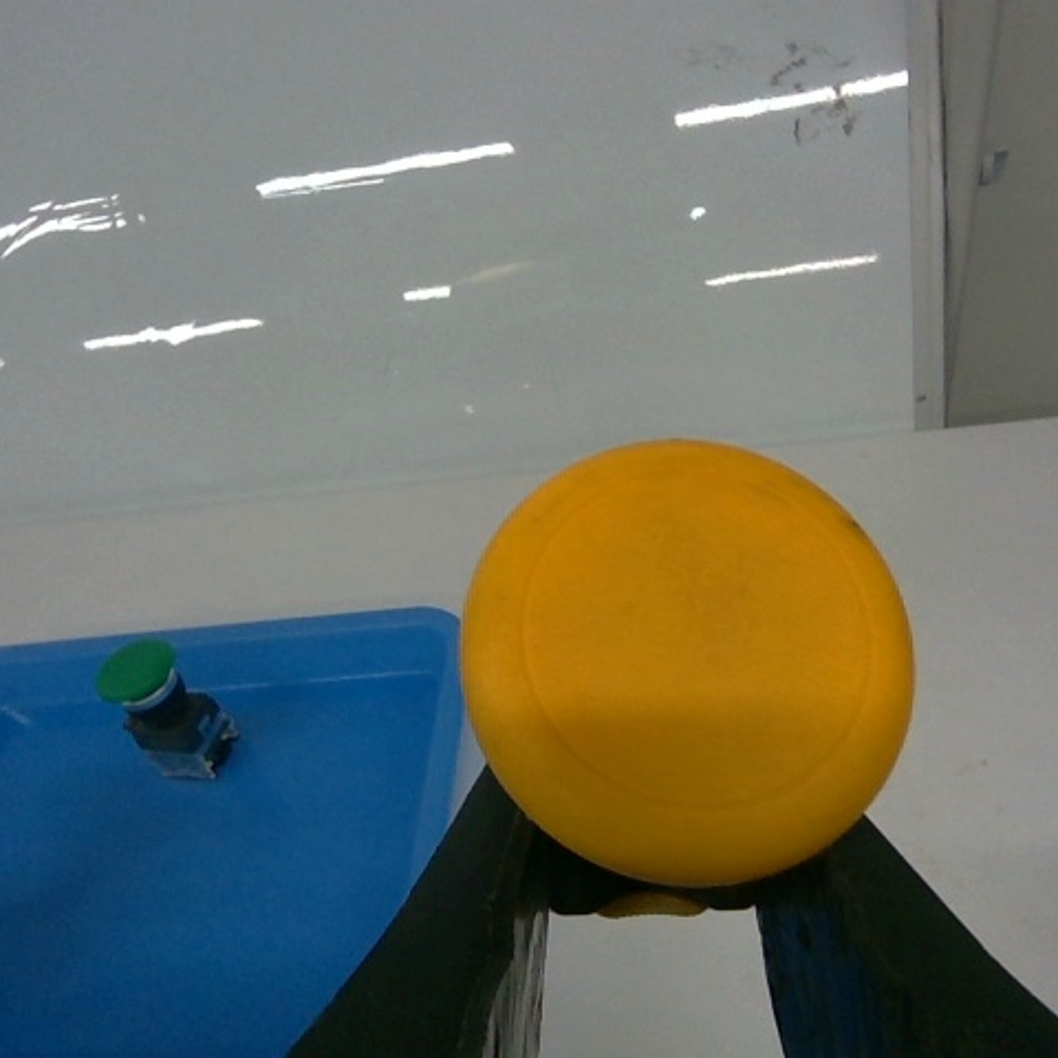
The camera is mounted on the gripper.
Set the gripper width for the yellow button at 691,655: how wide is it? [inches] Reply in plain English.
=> The true width of the yellow button at 691,655 is 1.4 inches.
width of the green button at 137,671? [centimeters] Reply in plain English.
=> The span of the green button at 137,671 from edge to edge is 3.9 centimeters.
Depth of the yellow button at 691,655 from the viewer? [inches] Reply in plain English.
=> Seen from the camera, the yellow button at 691,655 lies at a depth of 2.7 inches.
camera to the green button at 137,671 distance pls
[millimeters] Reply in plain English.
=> The distance from the camera to the green button at 137,671 is 417 millimeters.
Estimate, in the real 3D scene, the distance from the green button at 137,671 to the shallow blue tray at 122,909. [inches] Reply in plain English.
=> A string stretched from the green button at 137,671 to the shallow blue tray at 122,909 would measure 4.4 inches.
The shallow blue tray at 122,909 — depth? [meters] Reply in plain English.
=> The distance between the lens and the shallow blue tray at 122,909 is 0.407 meters.
